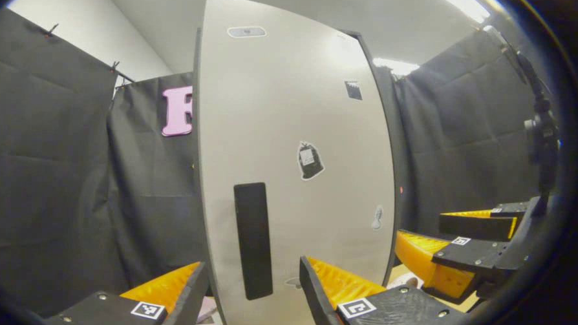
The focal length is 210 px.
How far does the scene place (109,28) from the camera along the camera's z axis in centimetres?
89.7

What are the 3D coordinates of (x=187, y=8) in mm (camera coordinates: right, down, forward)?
(-889, -1727, 1285)

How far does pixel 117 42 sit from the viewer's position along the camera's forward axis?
1044mm

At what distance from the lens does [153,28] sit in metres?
1.465

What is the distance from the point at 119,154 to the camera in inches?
24.38

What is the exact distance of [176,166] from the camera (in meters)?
0.677

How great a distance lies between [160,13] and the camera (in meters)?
1.259

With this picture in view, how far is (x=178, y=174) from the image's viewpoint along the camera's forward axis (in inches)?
26.53

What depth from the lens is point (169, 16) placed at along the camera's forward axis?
1.341m

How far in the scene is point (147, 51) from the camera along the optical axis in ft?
5.288
